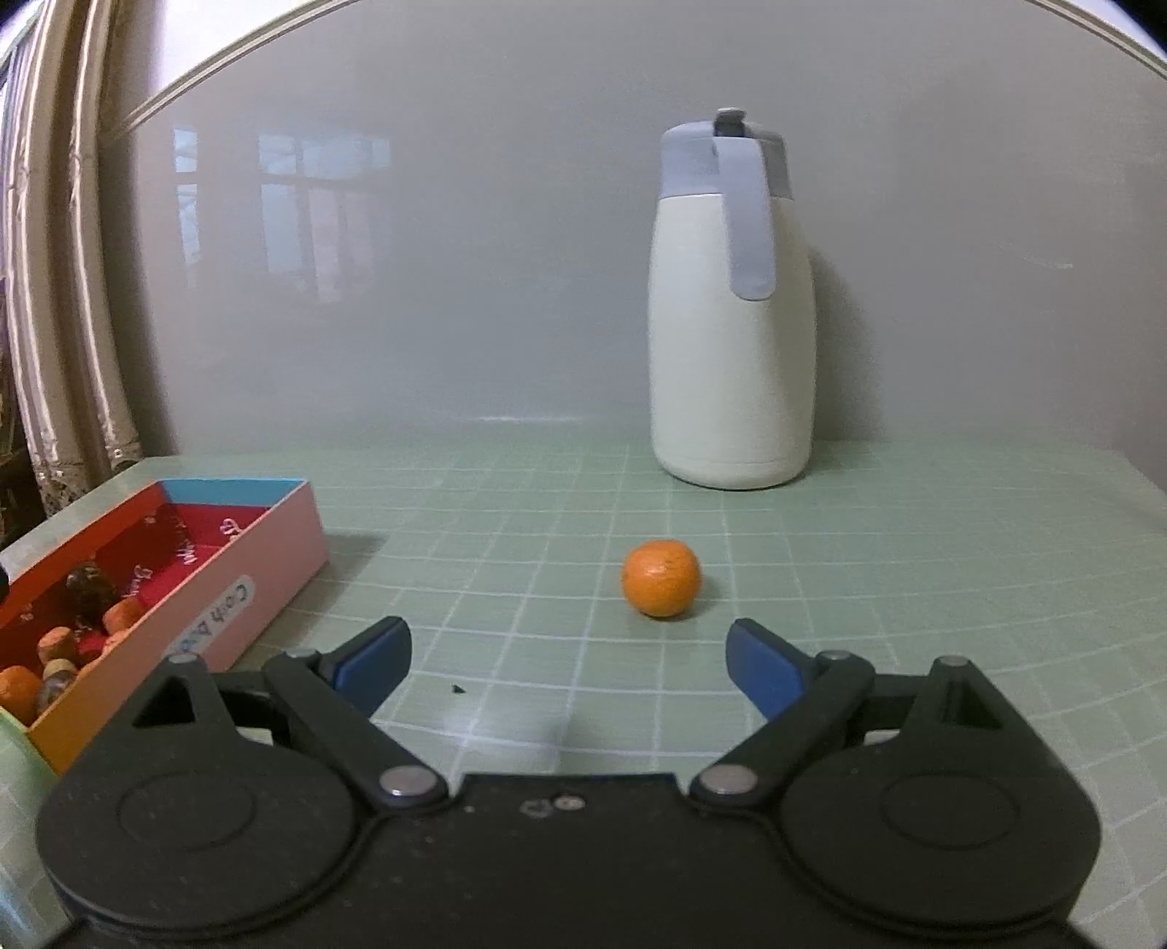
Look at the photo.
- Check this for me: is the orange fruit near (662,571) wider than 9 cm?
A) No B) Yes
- A)
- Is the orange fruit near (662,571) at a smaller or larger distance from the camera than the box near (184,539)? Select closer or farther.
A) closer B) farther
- A)
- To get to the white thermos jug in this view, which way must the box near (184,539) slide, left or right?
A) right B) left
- A)
